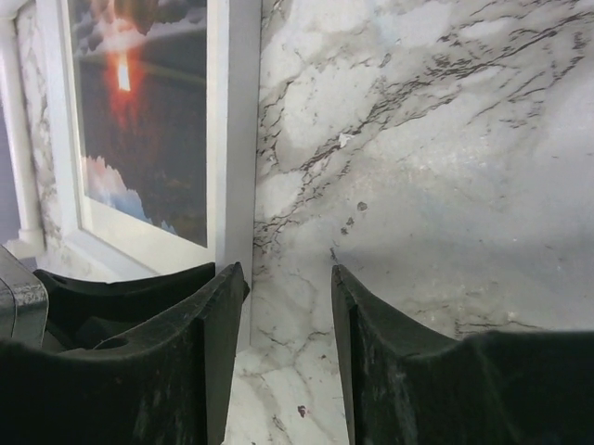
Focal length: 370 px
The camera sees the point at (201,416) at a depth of 88mm.
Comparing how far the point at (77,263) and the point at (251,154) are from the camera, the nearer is the point at (251,154).
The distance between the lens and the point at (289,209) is 232mm.
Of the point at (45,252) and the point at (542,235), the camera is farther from the point at (45,252).
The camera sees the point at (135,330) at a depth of 82mm.
